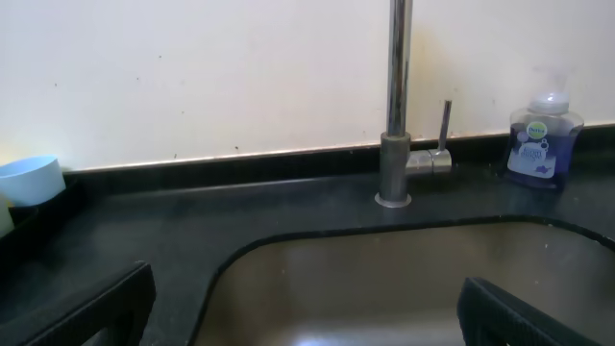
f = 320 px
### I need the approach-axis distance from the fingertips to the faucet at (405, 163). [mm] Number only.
288

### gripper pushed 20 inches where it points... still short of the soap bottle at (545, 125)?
no

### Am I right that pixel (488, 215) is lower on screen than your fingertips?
no

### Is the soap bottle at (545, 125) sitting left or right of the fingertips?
right

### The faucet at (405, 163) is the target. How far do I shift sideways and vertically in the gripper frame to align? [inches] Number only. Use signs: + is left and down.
[-4.7, 3.8]

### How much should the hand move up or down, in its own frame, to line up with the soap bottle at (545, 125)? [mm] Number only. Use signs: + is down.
57

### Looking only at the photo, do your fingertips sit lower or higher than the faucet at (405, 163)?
lower

